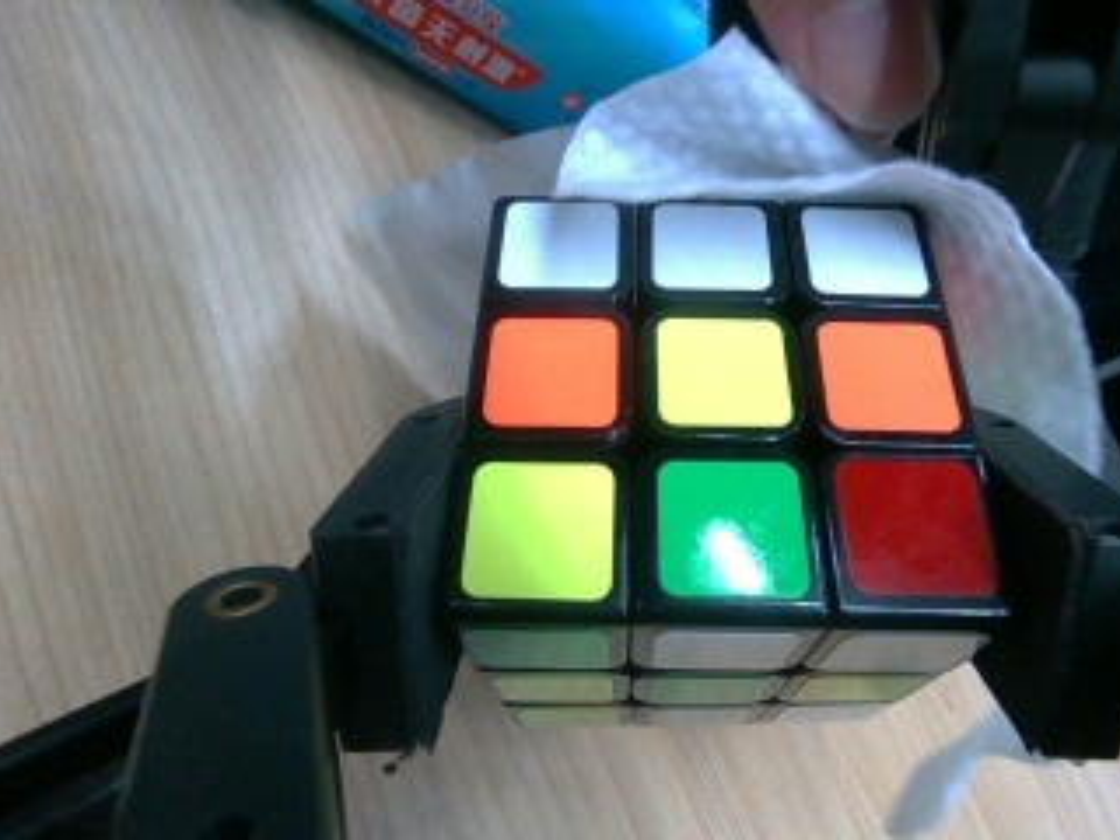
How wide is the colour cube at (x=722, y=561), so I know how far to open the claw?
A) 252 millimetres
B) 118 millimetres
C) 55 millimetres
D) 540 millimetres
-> C) 55 millimetres
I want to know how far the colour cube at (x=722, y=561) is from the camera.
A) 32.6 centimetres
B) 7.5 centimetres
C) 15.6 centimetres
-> B) 7.5 centimetres
